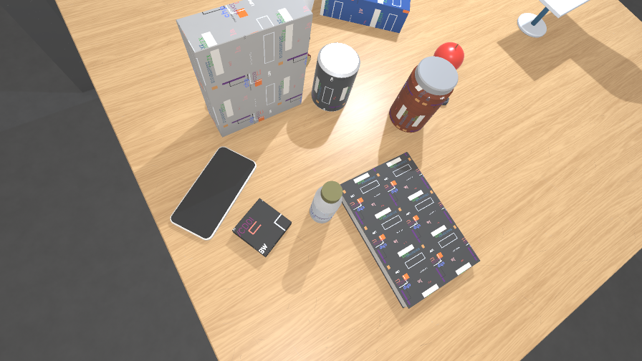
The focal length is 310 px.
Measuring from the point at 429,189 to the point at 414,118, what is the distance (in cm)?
13.3

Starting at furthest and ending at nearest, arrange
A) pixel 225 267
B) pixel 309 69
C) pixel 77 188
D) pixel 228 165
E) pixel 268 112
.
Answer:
pixel 77 188
pixel 309 69
pixel 268 112
pixel 228 165
pixel 225 267

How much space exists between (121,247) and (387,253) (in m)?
1.100

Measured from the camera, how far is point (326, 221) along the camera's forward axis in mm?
530

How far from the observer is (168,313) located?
3.681 ft

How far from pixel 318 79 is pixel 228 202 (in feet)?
0.862

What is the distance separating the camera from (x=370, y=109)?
63.2 cm

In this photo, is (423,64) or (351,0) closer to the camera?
(423,64)

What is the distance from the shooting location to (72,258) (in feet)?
3.746

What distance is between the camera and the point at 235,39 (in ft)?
1.270

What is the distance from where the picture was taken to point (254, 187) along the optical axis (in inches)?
21.34

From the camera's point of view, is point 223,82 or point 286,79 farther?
point 286,79

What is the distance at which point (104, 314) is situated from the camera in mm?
1094

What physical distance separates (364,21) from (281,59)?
1.097 feet

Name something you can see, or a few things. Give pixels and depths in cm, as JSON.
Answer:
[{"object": "box", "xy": [248, 59], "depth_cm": 42.9}, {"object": "jar", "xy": [423, 94], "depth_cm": 51.4}, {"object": "phone", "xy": [213, 193], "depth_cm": 52.0}, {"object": "bottle", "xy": [326, 202], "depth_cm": 44.5}]

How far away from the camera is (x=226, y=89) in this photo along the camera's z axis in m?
0.460

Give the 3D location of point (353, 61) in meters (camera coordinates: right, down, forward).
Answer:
(0.055, -0.203, 0.529)

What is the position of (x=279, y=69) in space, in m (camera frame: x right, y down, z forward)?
(-0.065, -0.172, 0.484)
